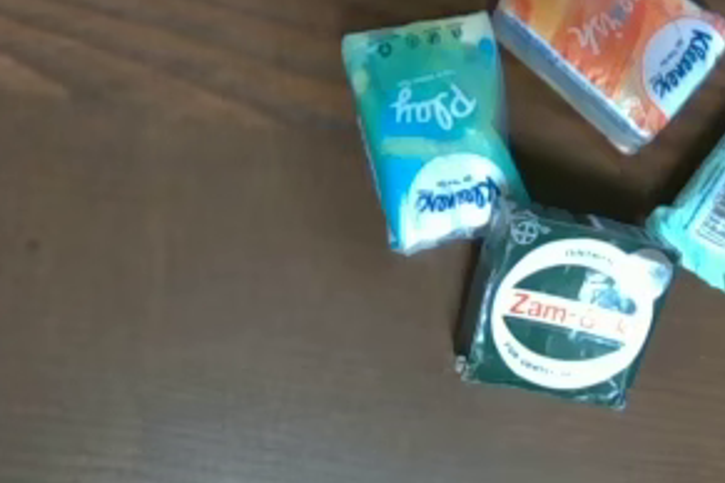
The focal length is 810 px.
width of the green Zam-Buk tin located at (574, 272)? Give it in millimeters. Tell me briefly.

The green Zam-Buk tin located at (574, 272) is approximately 65 mm in width.

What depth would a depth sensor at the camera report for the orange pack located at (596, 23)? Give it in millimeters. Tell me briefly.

The orange pack located at (596, 23) sits 284 mm from the camera.

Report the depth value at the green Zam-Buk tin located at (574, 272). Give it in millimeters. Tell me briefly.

The depth of the green Zam-Buk tin located at (574, 272) is 275 mm.

